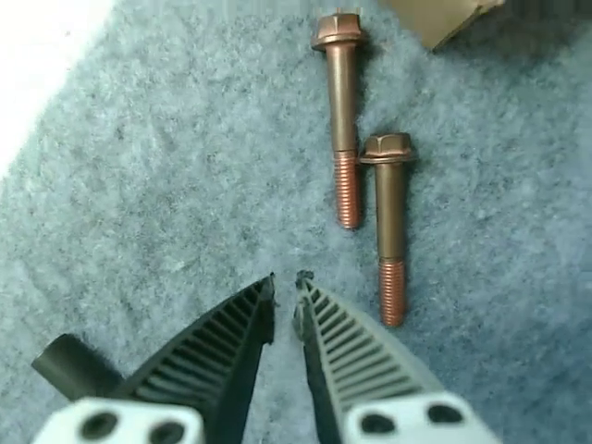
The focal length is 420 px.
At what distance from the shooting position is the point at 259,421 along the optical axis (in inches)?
7.27

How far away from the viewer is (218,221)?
0.555 feet

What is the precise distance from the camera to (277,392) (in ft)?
0.594

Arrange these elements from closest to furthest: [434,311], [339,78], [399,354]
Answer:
[399,354]
[339,78]
[434,311]

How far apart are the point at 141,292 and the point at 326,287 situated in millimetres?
79

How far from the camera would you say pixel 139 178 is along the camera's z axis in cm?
16.9

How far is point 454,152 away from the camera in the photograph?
153 millimetres

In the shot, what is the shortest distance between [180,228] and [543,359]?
0.505ft

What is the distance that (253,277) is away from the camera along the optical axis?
172mm

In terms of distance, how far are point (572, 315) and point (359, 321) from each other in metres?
0.109

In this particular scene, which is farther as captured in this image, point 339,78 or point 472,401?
point 472,401

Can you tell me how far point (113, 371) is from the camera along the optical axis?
188 millimetres

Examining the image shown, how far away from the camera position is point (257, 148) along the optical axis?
161mm

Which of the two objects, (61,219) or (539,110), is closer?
(539,110)

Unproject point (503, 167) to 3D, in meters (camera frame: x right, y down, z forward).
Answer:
(0.076, -0.020, 0.153)

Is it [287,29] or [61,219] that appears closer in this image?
[287,29]

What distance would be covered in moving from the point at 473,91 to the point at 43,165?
17.1cm

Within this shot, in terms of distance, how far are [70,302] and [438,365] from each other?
0.160 m

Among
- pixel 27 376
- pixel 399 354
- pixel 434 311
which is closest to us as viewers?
pixel 399 354

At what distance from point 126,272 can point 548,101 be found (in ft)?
0.577

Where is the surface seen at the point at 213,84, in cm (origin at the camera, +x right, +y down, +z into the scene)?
(-3.1, -5.2, 15.9)

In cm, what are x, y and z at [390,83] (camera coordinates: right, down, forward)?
(3.4, -5.0, 15.1)

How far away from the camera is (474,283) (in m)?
0.162
